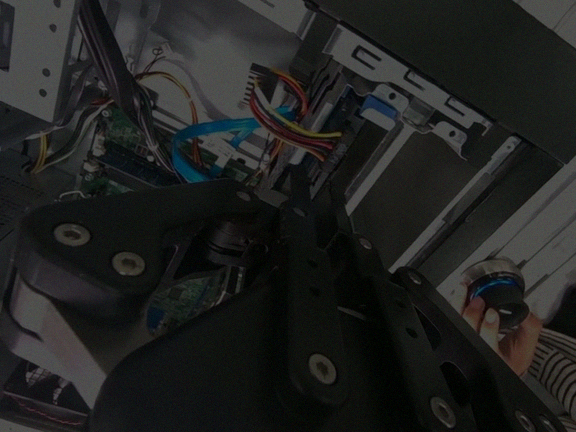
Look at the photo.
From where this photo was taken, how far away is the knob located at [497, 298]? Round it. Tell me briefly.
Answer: Somewhere near 38 cm.
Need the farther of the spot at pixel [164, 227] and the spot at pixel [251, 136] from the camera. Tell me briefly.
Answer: Farther: the spot at pixel [251, 136]
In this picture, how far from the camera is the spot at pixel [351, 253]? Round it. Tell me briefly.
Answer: Depth: 12 cm.
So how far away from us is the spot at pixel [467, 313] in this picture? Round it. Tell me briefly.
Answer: About 39 cm.
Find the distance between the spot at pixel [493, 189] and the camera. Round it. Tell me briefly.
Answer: 17 cm from the camera.
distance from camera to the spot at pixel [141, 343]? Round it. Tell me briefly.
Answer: It's 7 cm away.
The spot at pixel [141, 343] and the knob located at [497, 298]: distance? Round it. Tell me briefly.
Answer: Straight line: 41 cm.
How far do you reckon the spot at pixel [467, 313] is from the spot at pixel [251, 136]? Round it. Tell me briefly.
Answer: Somewhere around 30 cm.
